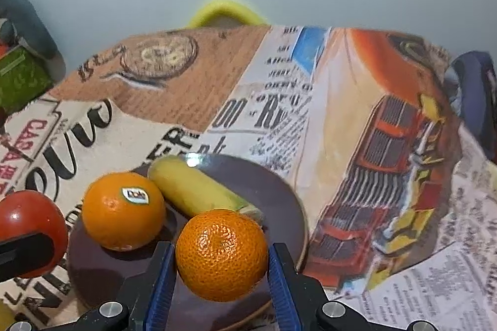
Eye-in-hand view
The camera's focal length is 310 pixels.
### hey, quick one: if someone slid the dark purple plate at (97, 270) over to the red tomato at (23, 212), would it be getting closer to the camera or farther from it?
Closer

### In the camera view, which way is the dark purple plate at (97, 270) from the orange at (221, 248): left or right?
Left

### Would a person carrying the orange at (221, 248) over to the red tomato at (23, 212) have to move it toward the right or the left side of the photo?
Left

